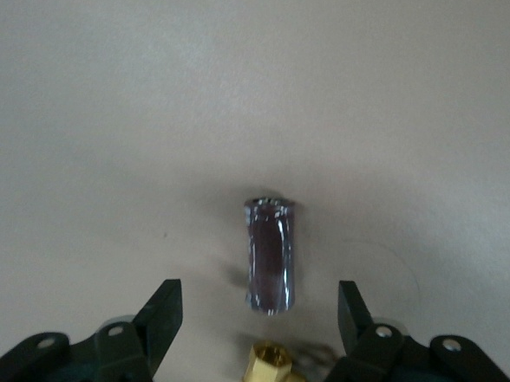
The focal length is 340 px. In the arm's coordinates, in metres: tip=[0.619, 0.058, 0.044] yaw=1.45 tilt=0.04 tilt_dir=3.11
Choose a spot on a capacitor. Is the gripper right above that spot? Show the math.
Capacitor: at (270, 254)
Spot straight below the gripper: (262, 285)
Gap right in the picture ≈ 0.005 m
Gap up in the picture ≈ 0.018 m
Picture right, in the arm's axes = (cos(yaw), sin(yaw)) = (cos(1.45), sin(1.45)) = (0.121, 0.993)
Picture up, in the arm's axes = (-sin(yaw), cos(yaw)) = (-0.993, 0.121)
Move = gap right × picture right + gap up × picture up = 0.005 × (0.121, 0.993) + 0.018 × (-0.993, 0.121) = (-0.017, 0.007) m
New position = tip + move = (0.619, 0.058) + (-0.017, 0.007) = (0.602, 0.065) m
Length of the move = √((-0.017)² + 0.007²) = 0.018 m
Lined up (within 0.02 m)? 0.018 < 0.02, so yes
